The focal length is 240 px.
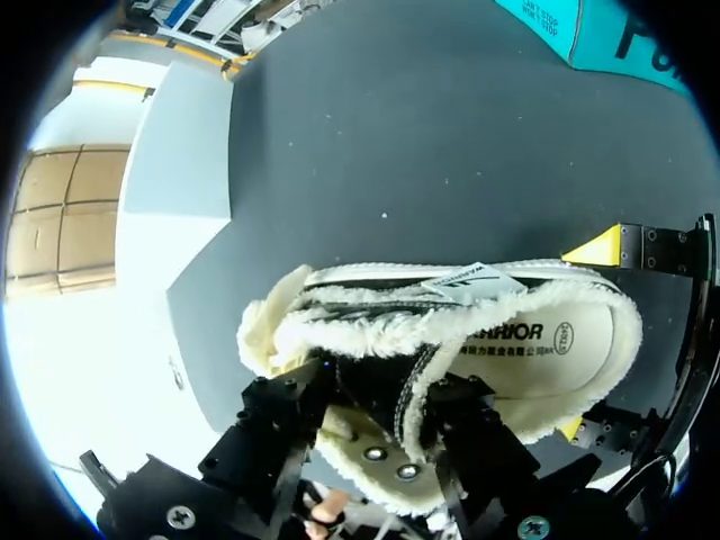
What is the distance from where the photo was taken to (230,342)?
0.888 ft

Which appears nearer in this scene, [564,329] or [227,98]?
[564,329]

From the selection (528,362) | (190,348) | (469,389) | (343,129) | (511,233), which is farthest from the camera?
(190,348)

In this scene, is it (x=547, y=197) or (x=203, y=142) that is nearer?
(x=547, y=197)

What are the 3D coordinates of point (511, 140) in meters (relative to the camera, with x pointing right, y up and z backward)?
(0.095, 0.090, -0.116)

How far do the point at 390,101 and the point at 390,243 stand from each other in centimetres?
11.7

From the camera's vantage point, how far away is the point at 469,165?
0.132m

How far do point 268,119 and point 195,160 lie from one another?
10.1 cm

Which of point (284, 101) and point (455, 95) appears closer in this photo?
point (455, 95)

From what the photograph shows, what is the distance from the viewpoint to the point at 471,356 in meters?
0.119

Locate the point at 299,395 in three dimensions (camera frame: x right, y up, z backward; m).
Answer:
(-0.024, -0.042, -0.074)

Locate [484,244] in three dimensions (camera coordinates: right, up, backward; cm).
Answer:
(7.2, 2.0, -13.2)

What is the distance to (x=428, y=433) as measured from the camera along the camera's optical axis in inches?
2.98

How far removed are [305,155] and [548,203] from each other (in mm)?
198

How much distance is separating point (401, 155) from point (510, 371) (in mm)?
156

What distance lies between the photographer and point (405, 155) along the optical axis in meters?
0.151

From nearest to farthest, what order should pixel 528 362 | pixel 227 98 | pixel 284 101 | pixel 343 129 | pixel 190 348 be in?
pixel 528 362 < pixel 343 129 < pixel 284 101 < pixel 227 98 < pixel 190 348

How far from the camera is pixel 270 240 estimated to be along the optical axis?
216 millimetres

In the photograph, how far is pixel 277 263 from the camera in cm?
21.3

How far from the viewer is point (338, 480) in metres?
0.209

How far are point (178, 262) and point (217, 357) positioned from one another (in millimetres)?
166

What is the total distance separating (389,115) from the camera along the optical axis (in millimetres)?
153

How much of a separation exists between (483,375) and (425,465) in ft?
0.209
